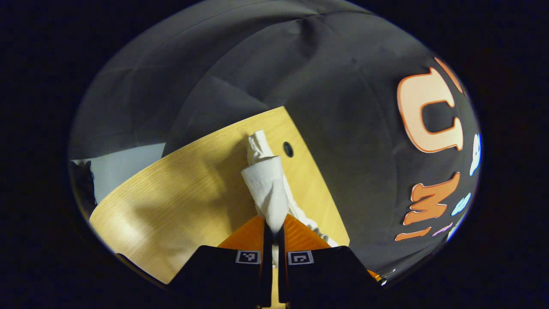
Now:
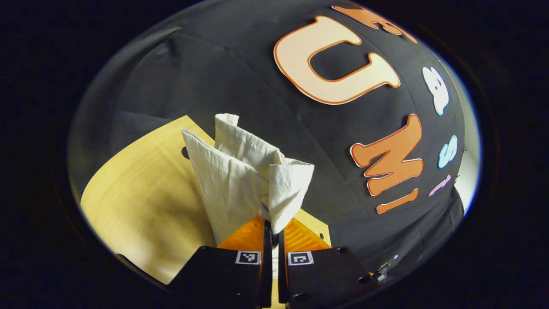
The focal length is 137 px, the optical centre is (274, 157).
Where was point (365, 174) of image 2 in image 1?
[411, 207]
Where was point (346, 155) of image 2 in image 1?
[409, 190]
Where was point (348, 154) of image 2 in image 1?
[410, 189]
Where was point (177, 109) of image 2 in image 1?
[279, 97]
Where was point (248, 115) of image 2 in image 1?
[353, 132]
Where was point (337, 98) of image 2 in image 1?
[427, 147]
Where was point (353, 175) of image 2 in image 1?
[402, 205]
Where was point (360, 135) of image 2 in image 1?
[424, 178]
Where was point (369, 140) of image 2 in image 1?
[428, 183]
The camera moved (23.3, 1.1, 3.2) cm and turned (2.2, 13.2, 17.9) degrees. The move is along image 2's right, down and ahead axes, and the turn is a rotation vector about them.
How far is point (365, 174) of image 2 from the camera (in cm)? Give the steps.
Match in image 1: (411, 207)
Lens distortion: too large to triangulate
Depth ≈ 44.6 cm
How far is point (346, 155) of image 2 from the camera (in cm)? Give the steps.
Match in image 1: (409, 190)
Lens distortion: too large to triangulate
Depth ≈ 42.6 cm
